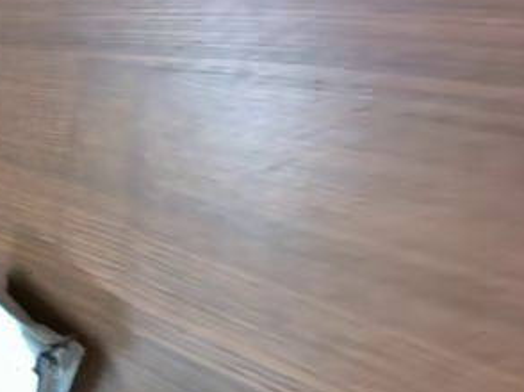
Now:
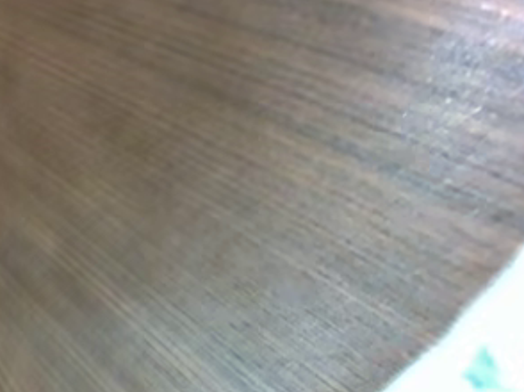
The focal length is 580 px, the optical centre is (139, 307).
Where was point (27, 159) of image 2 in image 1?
out of view
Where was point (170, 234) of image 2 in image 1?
out of view
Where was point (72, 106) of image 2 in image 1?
out of view
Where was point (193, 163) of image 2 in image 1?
out of view
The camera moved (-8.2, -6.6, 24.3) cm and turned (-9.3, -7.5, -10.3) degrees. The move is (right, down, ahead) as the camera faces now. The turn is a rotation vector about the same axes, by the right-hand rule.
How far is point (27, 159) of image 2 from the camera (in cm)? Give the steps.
Same point in image 1: out of view, so can't triangulate
Depth: about 15.0 cm
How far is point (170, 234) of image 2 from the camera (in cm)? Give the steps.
Same point in image 1: out of view, so can't triangulate
Depth: about 11.5 cm
